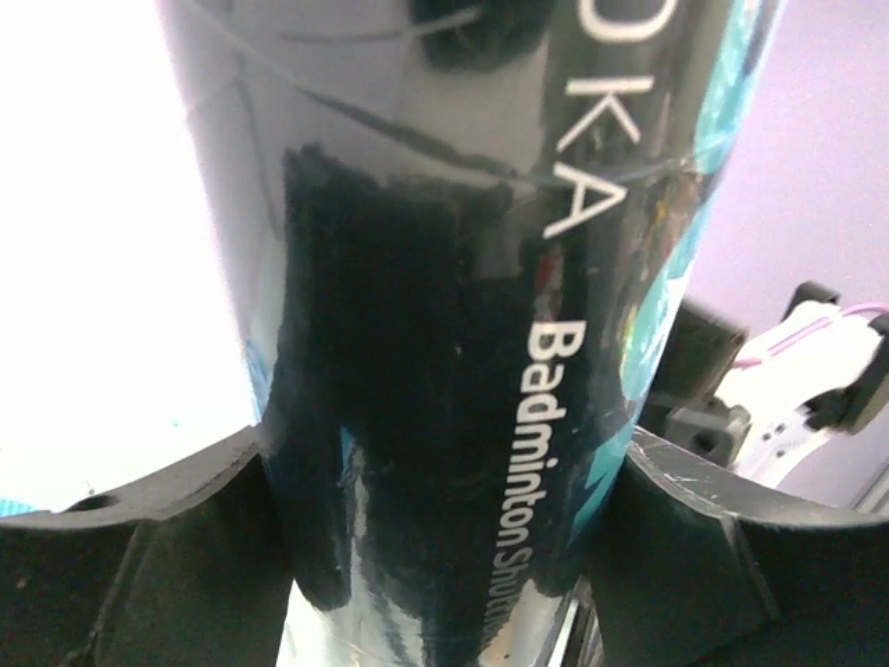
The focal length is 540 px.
Operator: In 3D, how far are the fingertips from the black tube @ (461,191)?
Robot: 10.0 centimetres.
